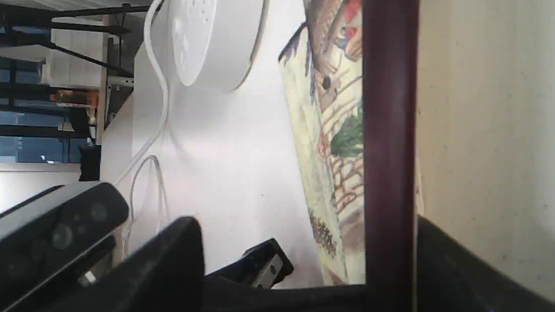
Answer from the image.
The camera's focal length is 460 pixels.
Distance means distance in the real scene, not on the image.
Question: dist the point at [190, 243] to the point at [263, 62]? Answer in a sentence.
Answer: The point at [190, 243] and the point at [263, 62] sit about 6.5 inches from each other.

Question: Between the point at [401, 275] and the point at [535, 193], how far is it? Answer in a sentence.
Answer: Going straight from the point at [535, 193] to the point at [401, 275] covers 1.4 inches.

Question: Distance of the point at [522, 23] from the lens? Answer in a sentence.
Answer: Seen from the camera, the point at [522, 23] lies at a depth of 4.1 inches.

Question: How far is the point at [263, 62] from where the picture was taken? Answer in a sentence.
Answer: The distance between the camera and the point at [263, 62] comes out to 10.0 inches.

